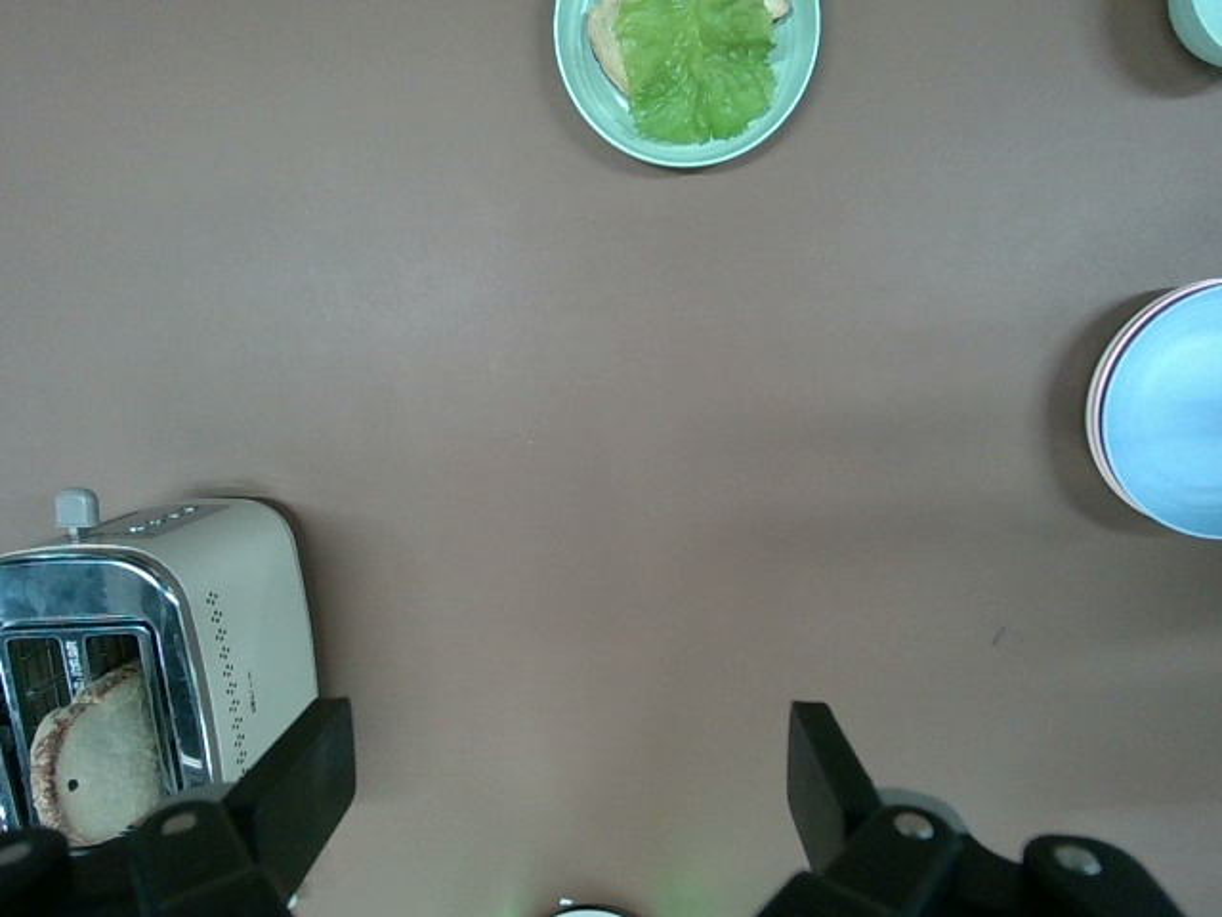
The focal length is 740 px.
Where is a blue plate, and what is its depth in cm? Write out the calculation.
Pixel: (1159, 419)
Endpoints: (1160, 310), (1160, 522)
Size in pixels = 522 - 310 = 212 px
Actual size ≈ 16.8 cm
Distance = focal length × actual size / size in pixels = 740 × 16.8 / 212 = 58.6 cm
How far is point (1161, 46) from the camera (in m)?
0.57
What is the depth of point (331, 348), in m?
0.62
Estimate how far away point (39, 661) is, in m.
0.49
